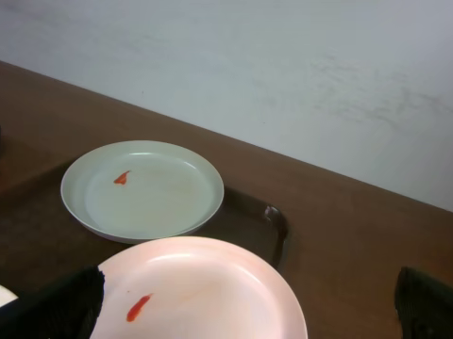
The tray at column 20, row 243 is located 29.5 centimetres from the end effector's fingertips.
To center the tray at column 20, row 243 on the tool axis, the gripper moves 21.8 centimetres left and 11.5 centimetres down.
